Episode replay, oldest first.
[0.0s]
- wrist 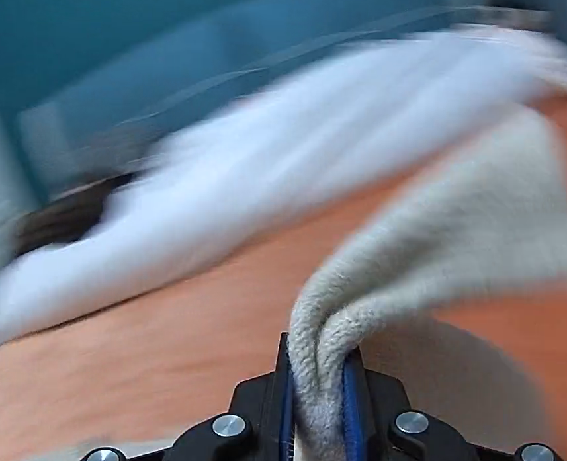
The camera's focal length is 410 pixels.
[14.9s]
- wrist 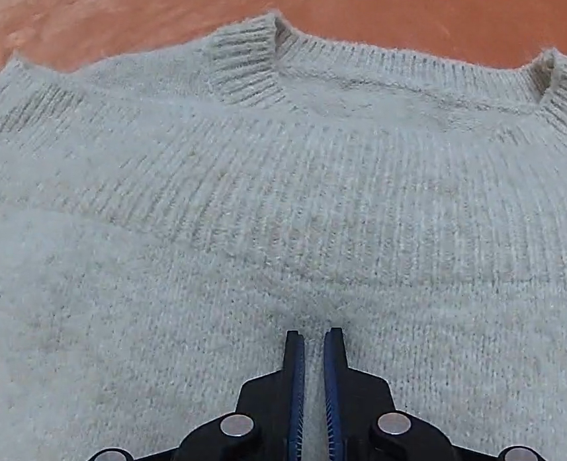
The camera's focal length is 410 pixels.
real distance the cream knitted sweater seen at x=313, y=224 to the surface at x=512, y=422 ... 8.6 centimeters
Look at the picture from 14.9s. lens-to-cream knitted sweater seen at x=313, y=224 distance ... 13.0 centimeters
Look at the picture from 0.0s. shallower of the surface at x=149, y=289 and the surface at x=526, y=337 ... The surface at x=526, y=337
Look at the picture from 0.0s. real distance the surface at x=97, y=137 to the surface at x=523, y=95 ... 136.2 centimeters
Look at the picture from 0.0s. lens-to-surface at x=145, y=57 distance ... 152.6 centimeters
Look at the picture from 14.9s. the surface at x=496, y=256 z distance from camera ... 11.8 centimeters
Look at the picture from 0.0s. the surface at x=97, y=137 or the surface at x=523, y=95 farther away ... The surface at x=97, y=137
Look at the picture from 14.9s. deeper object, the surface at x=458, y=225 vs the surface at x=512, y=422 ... The surface at x=458, y=225
